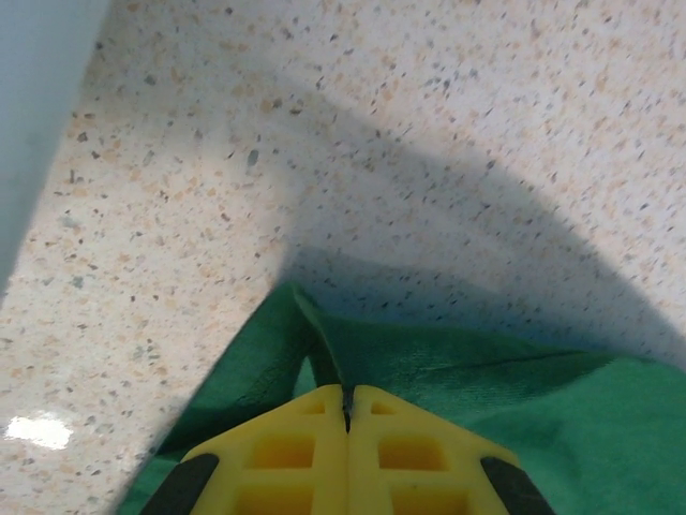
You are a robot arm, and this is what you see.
**I want to know how far point <523, 111> is from the camera.**
Close to 17.0 centimetres.

**I want to know how far point <157, 61> is from the camera.**
Close to 12.7 centimetres.

**I want to know how far point <119, 383> is from the camera.**
Close to 14.4 centimetres.

